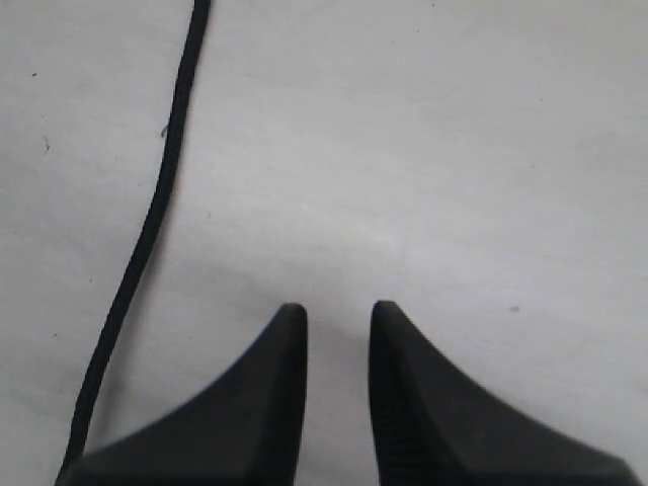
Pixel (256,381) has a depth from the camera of 3 in.
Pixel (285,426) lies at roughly 3 in from the camera.
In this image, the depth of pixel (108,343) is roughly 8 in.
